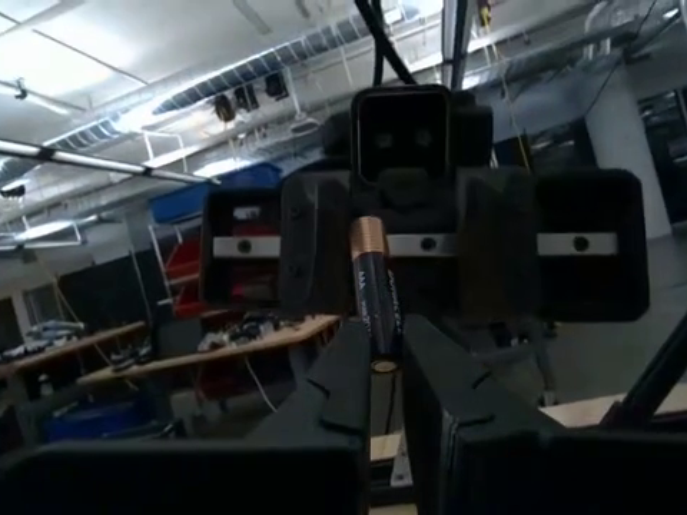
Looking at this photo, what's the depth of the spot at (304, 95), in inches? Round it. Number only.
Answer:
168
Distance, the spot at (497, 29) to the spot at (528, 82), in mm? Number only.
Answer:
744
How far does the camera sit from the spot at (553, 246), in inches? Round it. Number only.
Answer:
7
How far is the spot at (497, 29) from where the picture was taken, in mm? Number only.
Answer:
4005
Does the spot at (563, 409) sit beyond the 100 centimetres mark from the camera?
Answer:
No
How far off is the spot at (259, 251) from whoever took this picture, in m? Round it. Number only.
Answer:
0.21
